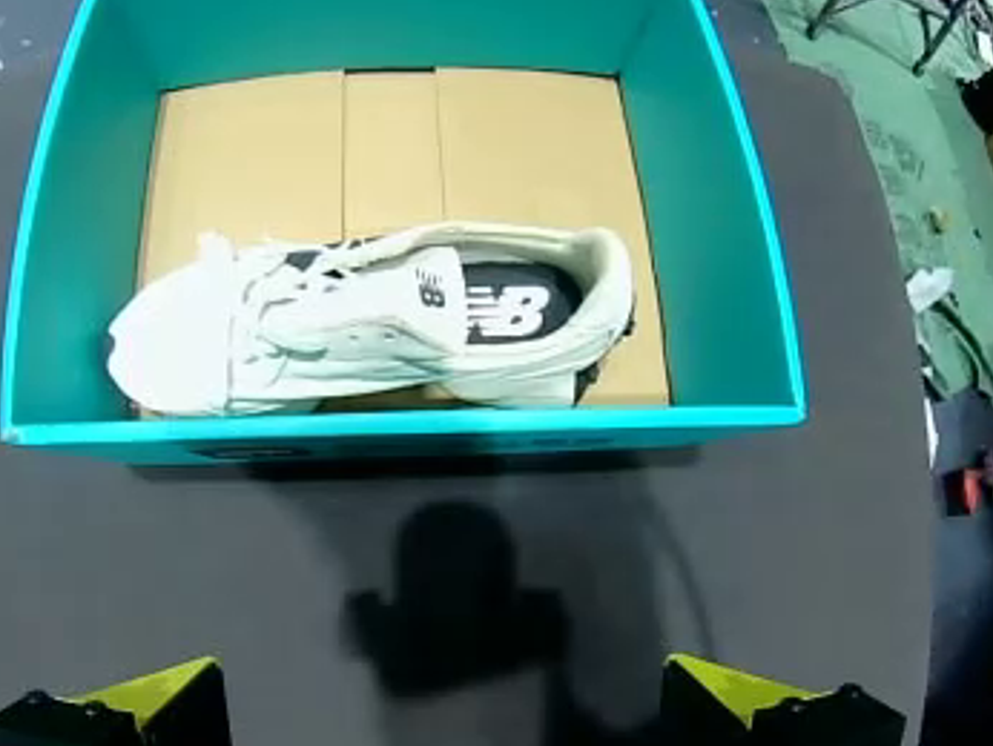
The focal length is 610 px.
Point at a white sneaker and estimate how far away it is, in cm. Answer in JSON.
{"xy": [497, 314], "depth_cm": 33.2}
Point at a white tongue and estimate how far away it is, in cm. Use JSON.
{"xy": [414, 294], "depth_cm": 28.5}
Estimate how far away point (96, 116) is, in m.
0.276
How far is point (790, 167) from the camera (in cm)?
41.9
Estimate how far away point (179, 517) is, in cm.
35.6
